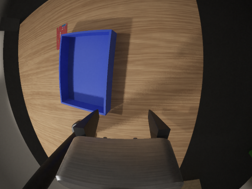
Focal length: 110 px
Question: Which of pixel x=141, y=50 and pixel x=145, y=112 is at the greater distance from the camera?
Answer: pixel x=145, y=112

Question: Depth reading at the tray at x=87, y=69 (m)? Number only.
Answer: 0.296

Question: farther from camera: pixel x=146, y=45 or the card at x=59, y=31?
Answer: card at x=59, y=31

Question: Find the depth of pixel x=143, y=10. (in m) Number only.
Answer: 0.218

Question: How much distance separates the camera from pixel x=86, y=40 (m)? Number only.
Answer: 0.271

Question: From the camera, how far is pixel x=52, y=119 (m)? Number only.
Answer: 0.412

